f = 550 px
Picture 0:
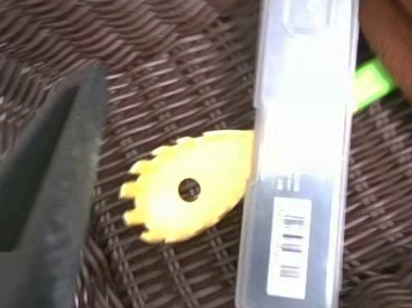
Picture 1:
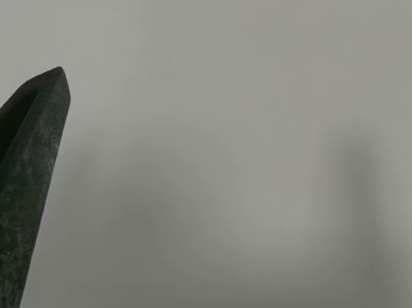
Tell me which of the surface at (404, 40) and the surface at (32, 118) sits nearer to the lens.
the surface at (32, 118)
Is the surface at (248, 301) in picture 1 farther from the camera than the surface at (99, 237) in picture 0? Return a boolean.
false
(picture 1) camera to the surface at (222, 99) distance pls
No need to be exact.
22 cm
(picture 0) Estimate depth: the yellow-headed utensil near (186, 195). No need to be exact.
23 cm
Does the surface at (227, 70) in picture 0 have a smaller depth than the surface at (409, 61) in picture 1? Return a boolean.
false
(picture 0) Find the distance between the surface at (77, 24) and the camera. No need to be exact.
22 cm
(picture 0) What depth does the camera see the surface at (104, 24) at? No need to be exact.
22 cm
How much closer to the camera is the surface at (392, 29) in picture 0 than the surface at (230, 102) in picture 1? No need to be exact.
3 cm
